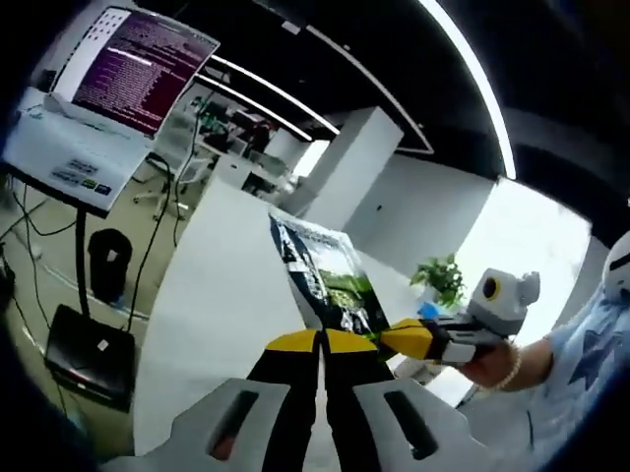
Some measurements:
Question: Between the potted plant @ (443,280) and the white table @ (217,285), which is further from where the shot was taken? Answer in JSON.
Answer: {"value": "potted plant"}

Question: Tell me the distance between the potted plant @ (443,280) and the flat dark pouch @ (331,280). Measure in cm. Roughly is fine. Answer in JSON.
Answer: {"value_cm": 124}

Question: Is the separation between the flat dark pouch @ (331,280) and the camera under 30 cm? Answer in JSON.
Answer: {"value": true}

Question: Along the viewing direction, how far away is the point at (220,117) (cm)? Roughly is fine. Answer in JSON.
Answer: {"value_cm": 375}

